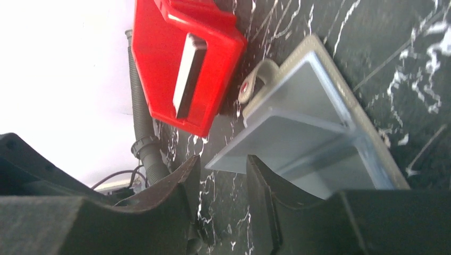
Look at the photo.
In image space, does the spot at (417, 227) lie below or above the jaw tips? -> Below
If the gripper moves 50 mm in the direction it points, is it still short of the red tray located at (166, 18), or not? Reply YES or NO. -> YES
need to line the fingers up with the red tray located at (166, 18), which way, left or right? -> Left
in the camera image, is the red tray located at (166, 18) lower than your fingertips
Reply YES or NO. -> NO
